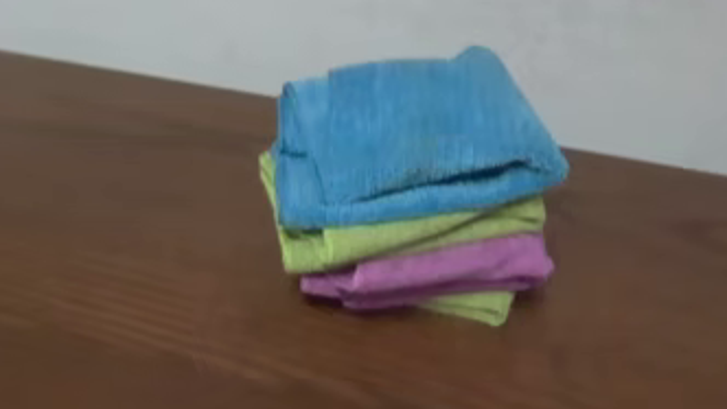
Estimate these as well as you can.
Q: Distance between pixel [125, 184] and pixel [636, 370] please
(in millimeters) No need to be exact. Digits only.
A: 398
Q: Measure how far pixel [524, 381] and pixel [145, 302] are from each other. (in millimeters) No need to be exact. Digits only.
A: 243
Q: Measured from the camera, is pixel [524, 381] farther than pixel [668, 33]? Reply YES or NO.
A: NO
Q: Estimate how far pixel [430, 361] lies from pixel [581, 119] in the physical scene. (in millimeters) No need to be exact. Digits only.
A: 357
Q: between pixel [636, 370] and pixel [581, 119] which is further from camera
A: pixel [581, 119]
